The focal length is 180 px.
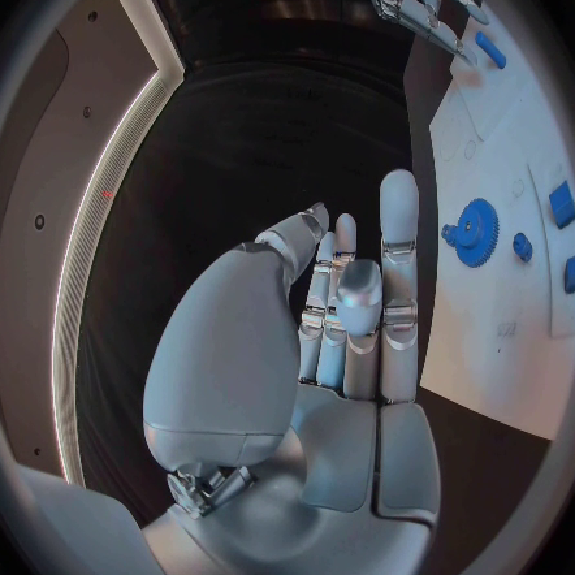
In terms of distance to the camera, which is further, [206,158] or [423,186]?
[206,158]

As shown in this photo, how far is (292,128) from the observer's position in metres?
0.619

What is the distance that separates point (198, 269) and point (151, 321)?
311 millimetres

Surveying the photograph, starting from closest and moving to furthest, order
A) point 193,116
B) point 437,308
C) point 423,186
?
1. point 437,308
2. point 423,186
3. point 193,116

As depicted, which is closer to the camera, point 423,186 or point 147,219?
point 423,186

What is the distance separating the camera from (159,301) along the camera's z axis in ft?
2.051

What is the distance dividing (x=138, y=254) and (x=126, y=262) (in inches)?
4.33

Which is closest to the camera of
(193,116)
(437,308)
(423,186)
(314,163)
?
(437,308)

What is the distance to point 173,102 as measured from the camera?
2.815ft

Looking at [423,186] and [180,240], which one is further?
[180,240]

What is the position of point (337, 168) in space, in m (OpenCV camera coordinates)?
(0.180, -0.338, 0.561)

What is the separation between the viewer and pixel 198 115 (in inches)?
29.59

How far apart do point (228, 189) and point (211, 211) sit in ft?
0.315

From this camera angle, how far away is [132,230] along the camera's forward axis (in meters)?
0.719

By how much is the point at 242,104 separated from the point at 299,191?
1.863 feet

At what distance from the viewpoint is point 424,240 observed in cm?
24.3

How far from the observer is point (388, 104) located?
1.927ft

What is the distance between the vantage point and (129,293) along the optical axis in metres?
0.666

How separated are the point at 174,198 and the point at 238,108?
484mm

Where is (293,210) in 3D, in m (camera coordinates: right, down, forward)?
(0.020, -0.206, 0.566)

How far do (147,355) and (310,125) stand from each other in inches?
41.51

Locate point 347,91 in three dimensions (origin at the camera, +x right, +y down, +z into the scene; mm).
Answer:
(300, -753, 619)

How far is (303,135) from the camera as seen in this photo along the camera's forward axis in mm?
604
